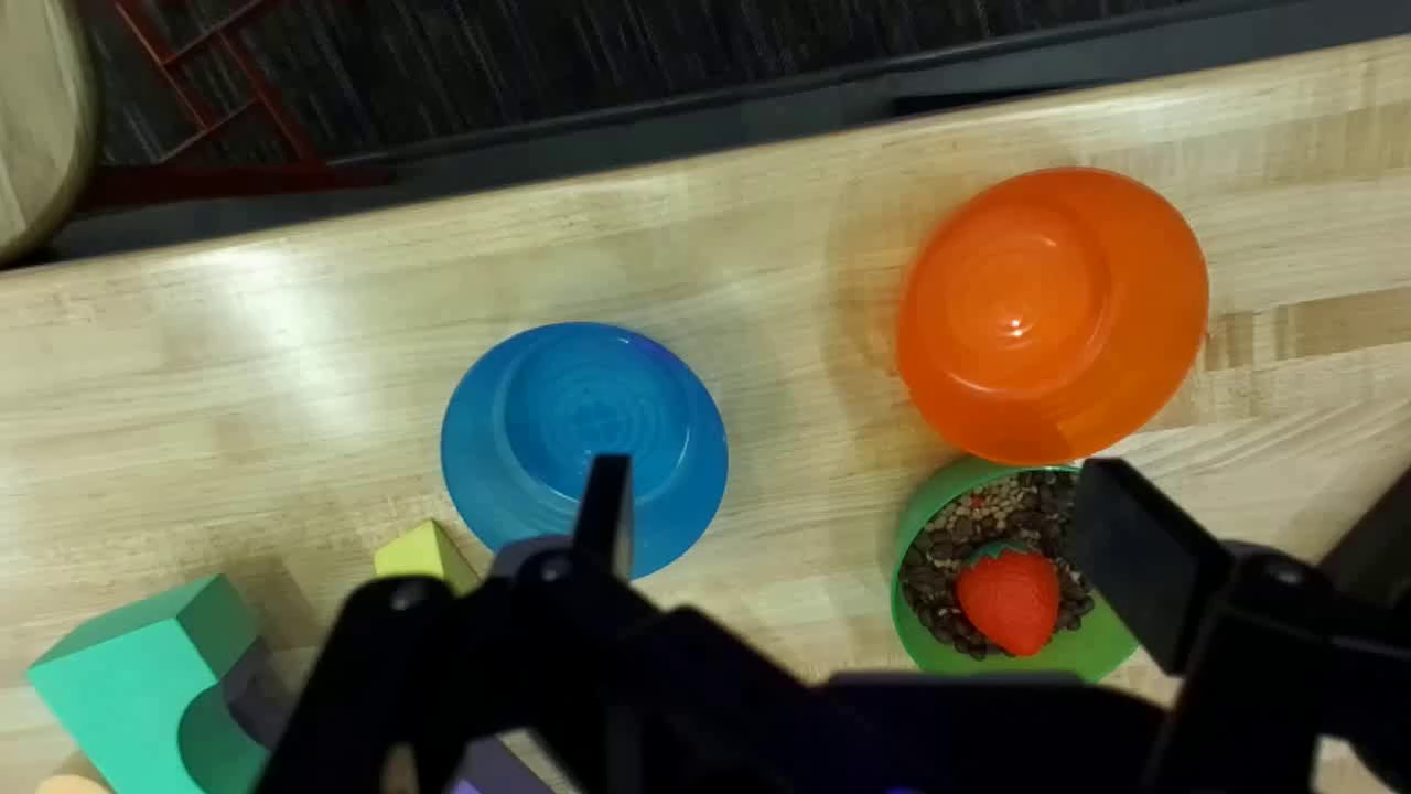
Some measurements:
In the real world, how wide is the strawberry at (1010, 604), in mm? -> About 42 millimetres, judging by the image.
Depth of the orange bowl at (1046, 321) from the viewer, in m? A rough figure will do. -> Roughly 0.36 metres.
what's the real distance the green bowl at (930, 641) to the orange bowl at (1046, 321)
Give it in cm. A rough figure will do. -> It's about 16 centimetres.
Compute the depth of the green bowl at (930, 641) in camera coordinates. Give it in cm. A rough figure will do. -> That's 38 centimetres.
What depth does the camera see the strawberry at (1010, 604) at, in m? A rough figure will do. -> Around 0.35 metres.
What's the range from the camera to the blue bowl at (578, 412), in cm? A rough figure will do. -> Looks like 37 centimetres.
